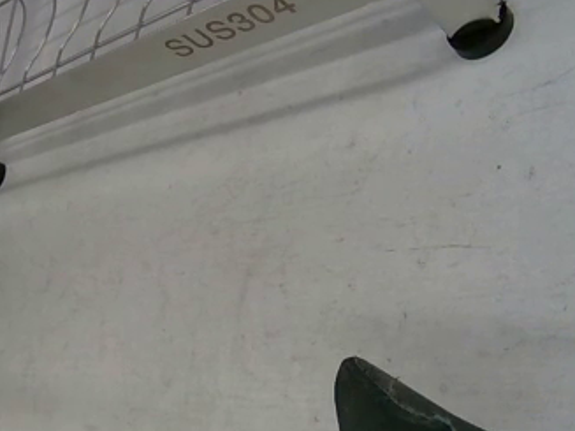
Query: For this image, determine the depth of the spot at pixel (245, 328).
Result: 0.309 m or so.
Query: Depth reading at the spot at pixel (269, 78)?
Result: The depth is 0.357 m.
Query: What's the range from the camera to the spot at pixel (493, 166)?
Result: It's roughly 0.265 m from the lens.
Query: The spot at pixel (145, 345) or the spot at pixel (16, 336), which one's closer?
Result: The spot at pixel (145, 345) is closer.
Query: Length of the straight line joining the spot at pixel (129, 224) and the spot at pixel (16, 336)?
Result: Close to 0.119 m.
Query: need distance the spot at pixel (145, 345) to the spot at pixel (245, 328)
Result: The distance is about 0.068 m.
